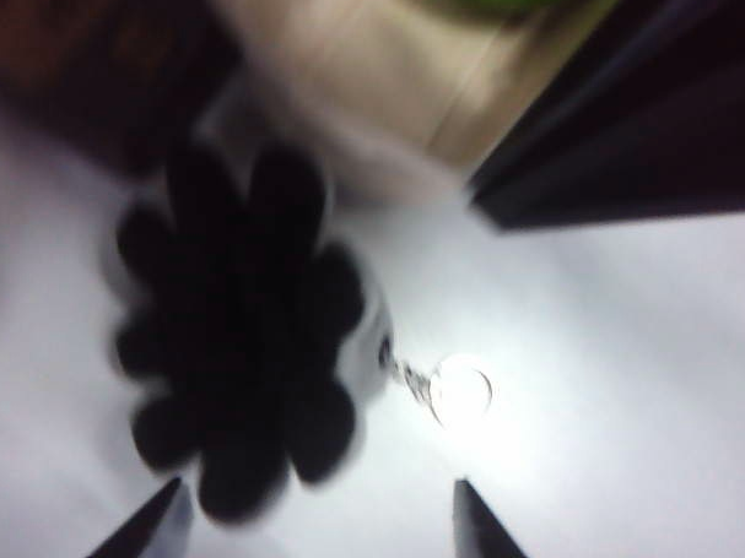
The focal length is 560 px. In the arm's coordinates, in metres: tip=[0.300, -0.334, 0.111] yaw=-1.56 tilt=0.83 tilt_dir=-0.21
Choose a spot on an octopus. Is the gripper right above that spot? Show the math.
Octopus: at (242, 351)
Spot straight below the gripper: (306, 480)
Offset right in the picture ≈ -0.014 m
Offset up in the picture ≈ 0.028 m
Picture right, in the arm's axes = (cos(yaw), sin(yaw)) = (cos(-1.56), sin(-1.56)) = (0.011, -1.000)
Picture up, in the arm's axes = (-sin(yaw), cos(yaw)) = (1.000, 0.011)
Move = offset right * picture right + offset up * picture up = -0.014 * (0.011, -1.000) + 0.028 * (1.000, 0.011) = (0.028, 0.014) m
Target = tip + move = (0.300, -0.334) + (0.028, 0.014) = (0.328, -0.320) m
Length of the move = sqrt(0.028^2 + 0.014^2) = 0.031 m
Lined up (within 0.02 m)? 0.031 >= 0.02, so no
